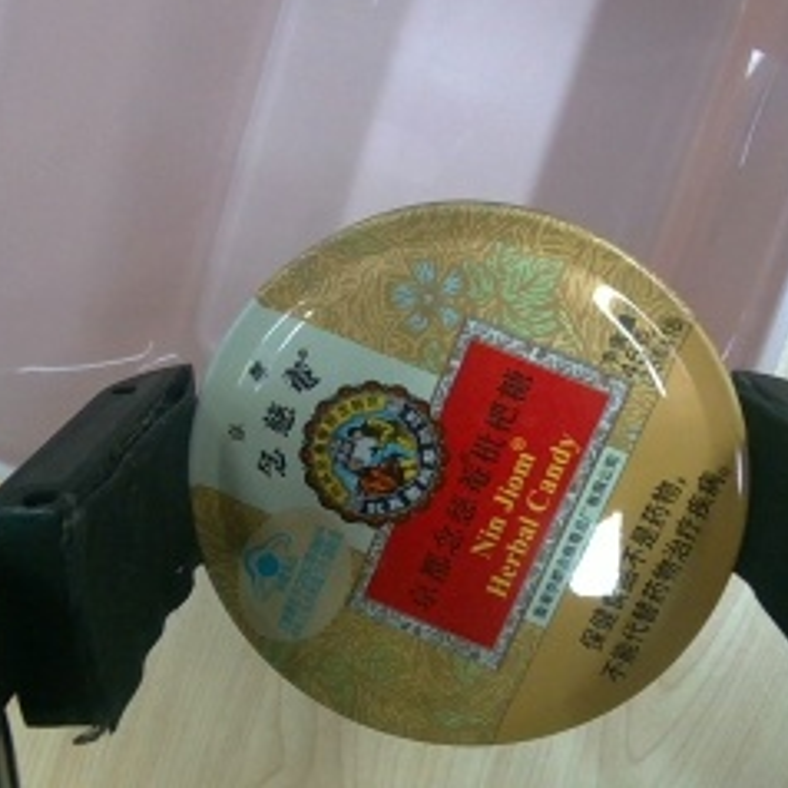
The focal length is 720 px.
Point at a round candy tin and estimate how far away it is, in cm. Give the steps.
Position in the image: (465, 442)
Edges: (193, 473), (739, 473)
Size in the image = 739 - 193 = 546 px
True size ≈ 6.7 cm
Depth = focal length · true size / size in the image = 720 · 6.7 / 546 = 8.8 cm
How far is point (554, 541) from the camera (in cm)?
8.7
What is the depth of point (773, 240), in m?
0.116
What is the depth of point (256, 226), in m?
0.250
